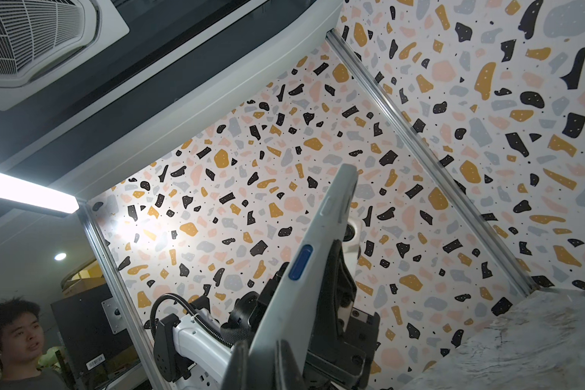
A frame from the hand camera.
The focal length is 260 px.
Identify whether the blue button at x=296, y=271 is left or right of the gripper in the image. It's right for the blue button at x=296, y=271.
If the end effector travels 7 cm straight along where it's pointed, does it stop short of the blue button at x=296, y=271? no
